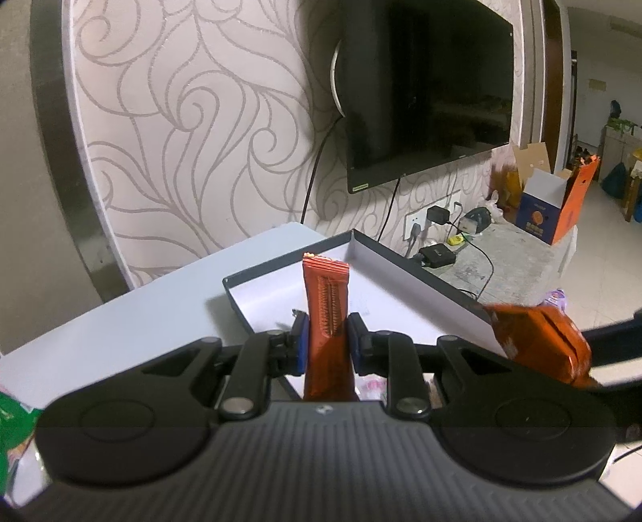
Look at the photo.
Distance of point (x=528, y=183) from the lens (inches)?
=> I'd estimate 42 inches.
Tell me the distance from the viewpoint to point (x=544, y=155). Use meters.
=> Somewhere near 1.17 meters.
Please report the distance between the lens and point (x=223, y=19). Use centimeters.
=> Estimated at 38 centimeters.
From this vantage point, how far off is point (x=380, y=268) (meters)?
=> That's 0.35 meters.
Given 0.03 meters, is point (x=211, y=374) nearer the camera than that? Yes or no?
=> No.
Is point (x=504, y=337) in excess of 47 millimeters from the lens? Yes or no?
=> Yes.
